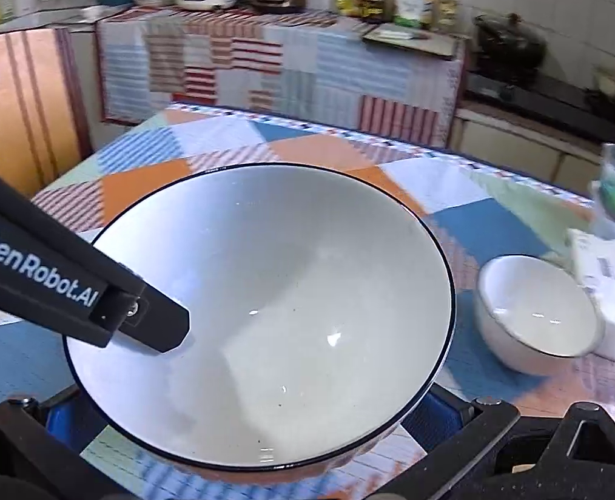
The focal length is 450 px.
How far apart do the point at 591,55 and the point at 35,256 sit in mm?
1832

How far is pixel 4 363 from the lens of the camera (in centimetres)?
31.1

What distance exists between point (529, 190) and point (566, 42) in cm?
118.9

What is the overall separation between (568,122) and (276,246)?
54.34 inches

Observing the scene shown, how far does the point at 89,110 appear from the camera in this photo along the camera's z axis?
1.707 m

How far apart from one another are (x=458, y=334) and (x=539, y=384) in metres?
0.087

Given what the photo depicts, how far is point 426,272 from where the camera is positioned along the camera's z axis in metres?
0.130

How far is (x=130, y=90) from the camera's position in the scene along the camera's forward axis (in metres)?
1.599

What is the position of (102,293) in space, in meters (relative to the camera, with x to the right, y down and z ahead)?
(-0.043, 0.009, 0.087)

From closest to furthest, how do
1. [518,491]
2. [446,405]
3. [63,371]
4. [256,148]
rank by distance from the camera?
[518,491] → [446,405] → [63,371] → [256,148]

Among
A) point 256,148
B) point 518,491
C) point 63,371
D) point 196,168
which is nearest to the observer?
point 518,491

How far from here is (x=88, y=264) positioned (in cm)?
8.0

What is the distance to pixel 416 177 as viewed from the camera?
1.961 feet

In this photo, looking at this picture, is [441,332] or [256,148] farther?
[256,148]

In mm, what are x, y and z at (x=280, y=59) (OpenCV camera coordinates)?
(-73, -612, 1361)

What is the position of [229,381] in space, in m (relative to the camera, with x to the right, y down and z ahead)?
(-0.024, 0.042, 0.139)

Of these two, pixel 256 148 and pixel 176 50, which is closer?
pixel 256 148

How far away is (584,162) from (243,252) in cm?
138.2

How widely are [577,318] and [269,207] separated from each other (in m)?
0.312

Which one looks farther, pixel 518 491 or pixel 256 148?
pixel 256 148

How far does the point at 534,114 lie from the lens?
4.030 ft

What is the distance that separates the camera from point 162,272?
15.0 centimetres

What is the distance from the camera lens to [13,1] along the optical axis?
5.902 ft
